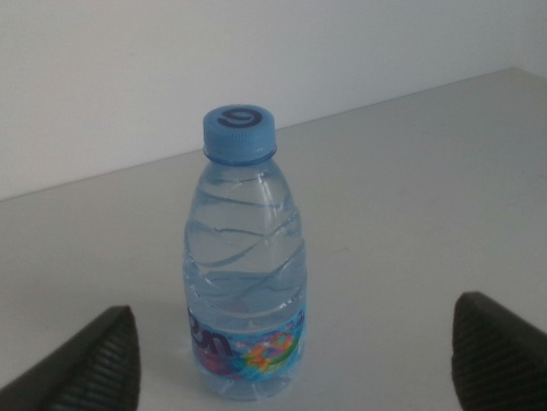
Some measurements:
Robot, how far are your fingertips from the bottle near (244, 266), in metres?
0.127
